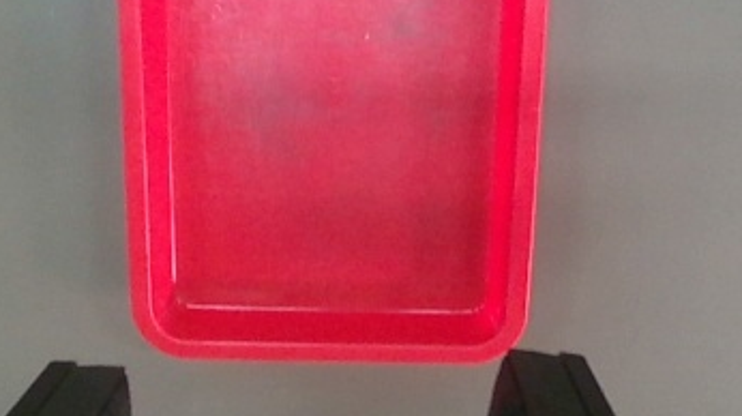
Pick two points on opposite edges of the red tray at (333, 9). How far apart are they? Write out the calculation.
True span: about 26.3 cm
Opposite edges: (123, 100), (539, 109)
Span in pixels = sqrt((539 - 123)^2 + (109 - 100)^2) = 416 px
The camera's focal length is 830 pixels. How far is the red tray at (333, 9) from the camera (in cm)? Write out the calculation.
Depth = focal length * true span / span in pixels = 830 * 26.3 / 416 = 52.5 cm
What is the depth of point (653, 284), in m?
0.577
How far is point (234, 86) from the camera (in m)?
0.548
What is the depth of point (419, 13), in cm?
53.9
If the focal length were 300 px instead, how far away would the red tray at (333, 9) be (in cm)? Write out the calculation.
Depth = focal length * true span / span in pixels = 300 * 26.3 / 416 = 19.0 cm
